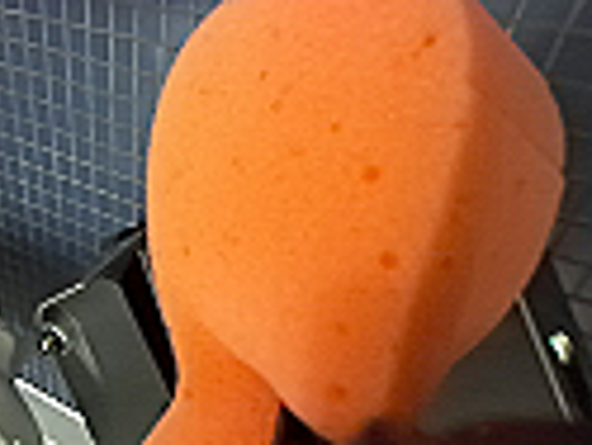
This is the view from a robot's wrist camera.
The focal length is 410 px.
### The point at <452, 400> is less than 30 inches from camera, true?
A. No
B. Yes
B

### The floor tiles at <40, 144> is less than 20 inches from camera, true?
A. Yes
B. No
B

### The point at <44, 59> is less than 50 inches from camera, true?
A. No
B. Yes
B

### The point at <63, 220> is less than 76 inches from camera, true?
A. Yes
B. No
A

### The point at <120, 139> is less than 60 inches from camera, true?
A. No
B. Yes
B

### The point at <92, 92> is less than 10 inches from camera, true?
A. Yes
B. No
B

